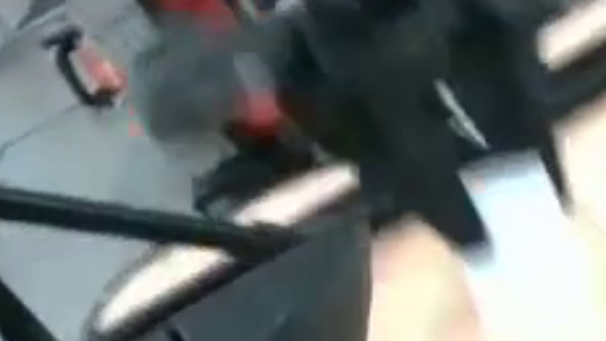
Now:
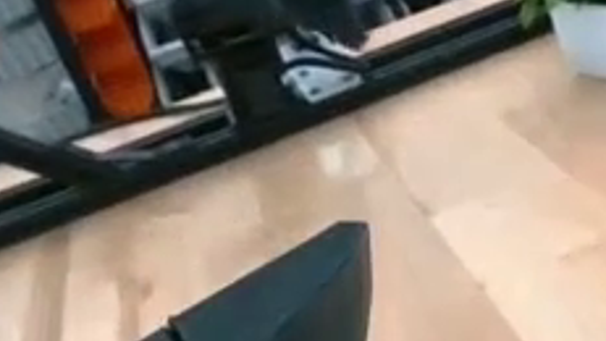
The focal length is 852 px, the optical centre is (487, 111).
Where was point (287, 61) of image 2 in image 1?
[453, 107]
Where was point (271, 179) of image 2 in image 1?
hidden
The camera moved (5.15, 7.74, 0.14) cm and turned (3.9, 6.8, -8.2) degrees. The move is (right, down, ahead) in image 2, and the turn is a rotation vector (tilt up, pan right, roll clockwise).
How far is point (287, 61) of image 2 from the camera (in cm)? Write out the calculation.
Match in image 1: (453, 107)
Lens distortion: small
Corrected for the turn = (453, 107) rotated by (-3.9, -6.8, 8.2) degrees = (348, 153)
Disparity in y = 153 − 61 = 92 px
Pixels from centre = 153 − 111 = 42 px
Depth = (focal length × move down − pixels from centre × move ahead) ÷ disparity = (852 × 7.74 − 42 × 0.14) ÷ 92 = (6594.48 − 5.88) ÷ 92 = 6588.6 ÷ 92 = 71.6 cm
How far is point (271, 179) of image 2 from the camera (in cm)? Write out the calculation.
Match in image 1: hidden, so can't triangulate
Depth ≈ 65.3 cm
